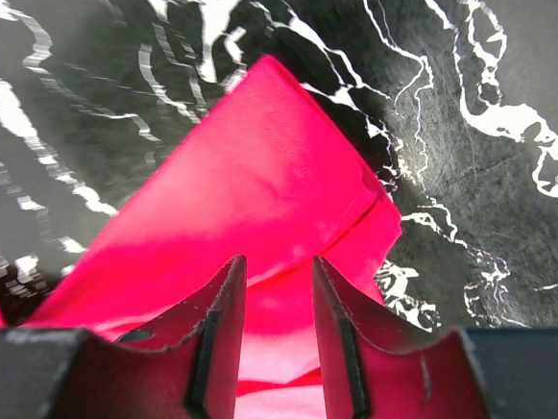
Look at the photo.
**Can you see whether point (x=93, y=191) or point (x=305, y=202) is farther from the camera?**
point (x=93, y=191)

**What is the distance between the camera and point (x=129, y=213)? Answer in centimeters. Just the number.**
20.5

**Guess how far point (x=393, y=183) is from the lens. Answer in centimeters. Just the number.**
18.1

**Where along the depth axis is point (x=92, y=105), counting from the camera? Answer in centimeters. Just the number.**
18.8

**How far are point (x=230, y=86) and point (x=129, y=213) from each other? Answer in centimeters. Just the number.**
8.9

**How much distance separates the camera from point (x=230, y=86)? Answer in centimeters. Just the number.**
17.4

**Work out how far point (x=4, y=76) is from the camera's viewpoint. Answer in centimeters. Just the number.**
18.9

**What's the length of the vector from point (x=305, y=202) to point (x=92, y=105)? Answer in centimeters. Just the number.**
11.7

